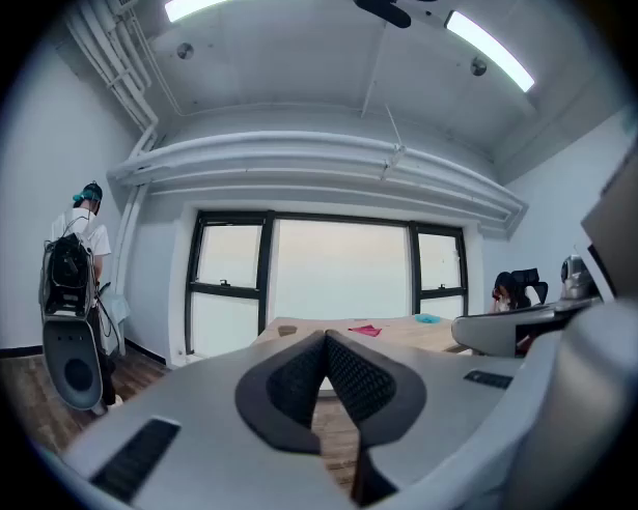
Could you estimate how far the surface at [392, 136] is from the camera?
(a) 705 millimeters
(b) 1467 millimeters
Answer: b
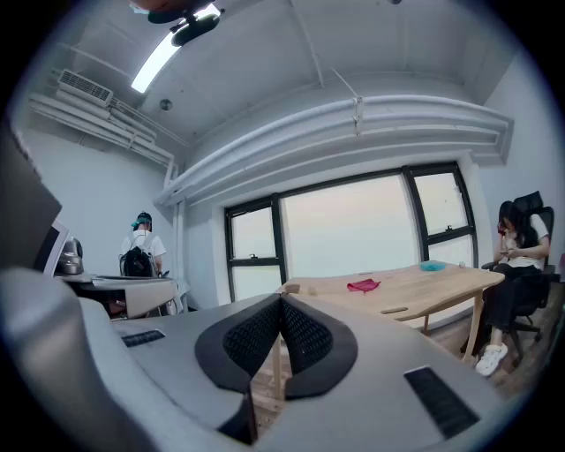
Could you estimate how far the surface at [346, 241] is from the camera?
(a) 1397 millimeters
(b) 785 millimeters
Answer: a
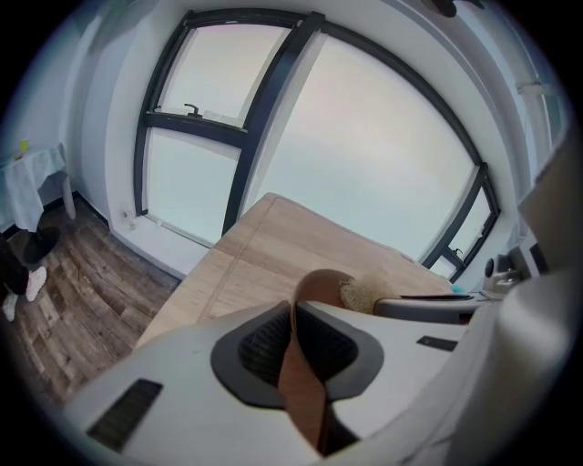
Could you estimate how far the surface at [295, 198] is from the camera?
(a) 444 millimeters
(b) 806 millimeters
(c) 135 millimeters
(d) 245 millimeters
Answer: b
